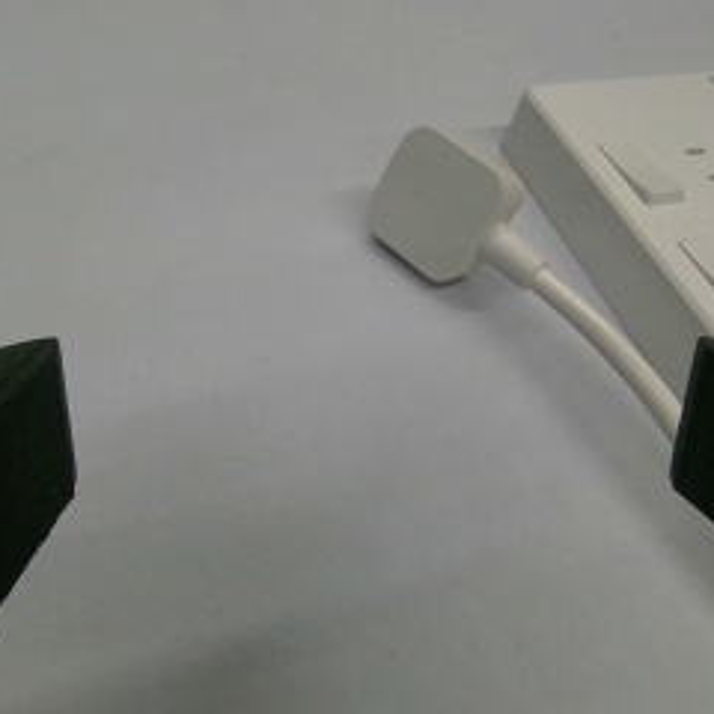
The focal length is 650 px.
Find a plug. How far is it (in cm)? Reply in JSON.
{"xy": [447, 200], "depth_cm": 17.9}
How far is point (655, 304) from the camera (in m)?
0.18
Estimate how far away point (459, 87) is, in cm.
25.7
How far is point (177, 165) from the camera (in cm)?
21.2
